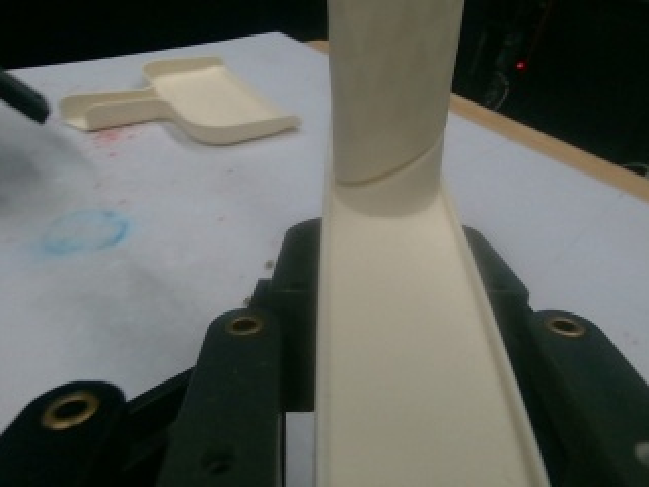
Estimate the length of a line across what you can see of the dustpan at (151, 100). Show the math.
Physical size ≈ 18.2 cm
Edge pixels: (61, 100), (264, 100)
Apparent size = 264 − 61 = 203 px
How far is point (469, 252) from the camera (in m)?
0.087
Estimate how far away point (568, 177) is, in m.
0.413
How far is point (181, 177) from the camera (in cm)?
34.2
